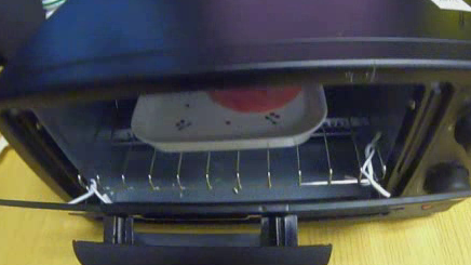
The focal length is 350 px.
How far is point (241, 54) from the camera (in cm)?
15.0
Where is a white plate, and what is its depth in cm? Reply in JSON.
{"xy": [182, 121], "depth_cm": 27.3}
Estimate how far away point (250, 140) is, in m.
0.25
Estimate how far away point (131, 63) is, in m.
0.16
